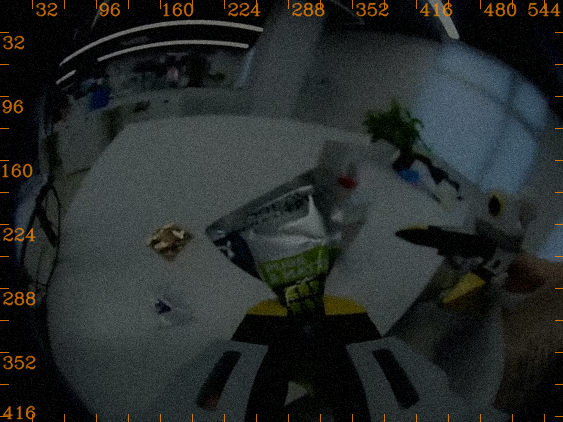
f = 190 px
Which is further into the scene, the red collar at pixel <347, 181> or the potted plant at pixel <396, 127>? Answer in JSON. {"result": "potted plant"}
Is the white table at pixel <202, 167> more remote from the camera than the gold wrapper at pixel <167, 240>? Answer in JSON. {"result": true}
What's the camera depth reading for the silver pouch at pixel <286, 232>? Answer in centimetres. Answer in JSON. {"result_cm": 11.9}
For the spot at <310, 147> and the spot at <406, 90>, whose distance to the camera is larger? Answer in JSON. {"result": "spot at <406, 90>"}
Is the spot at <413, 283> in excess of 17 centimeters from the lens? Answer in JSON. {"result": true}
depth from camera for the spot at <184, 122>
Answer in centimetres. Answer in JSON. {"result_cm": 68.9}
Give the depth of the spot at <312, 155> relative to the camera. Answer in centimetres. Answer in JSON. {"result_cm": 69.7}
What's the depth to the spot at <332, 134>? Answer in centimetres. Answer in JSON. {"result_cm": 113.4}
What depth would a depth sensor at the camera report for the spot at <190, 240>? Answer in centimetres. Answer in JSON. {"result_cm": 26.5}
